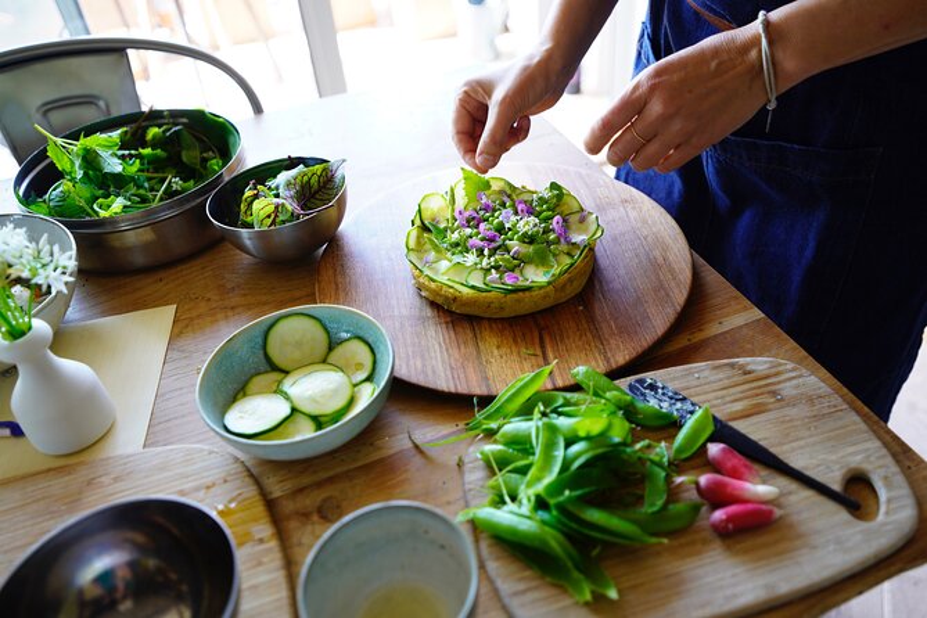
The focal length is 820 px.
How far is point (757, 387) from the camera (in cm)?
72.4
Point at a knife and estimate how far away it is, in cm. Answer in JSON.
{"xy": [728, 435], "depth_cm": 67.8}
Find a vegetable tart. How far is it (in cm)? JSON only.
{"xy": [500, 247], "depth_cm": 89.0}
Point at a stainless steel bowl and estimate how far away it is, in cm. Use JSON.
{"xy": [148, 223], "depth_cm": 88.4}
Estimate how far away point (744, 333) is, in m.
0.794
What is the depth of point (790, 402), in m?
0.710
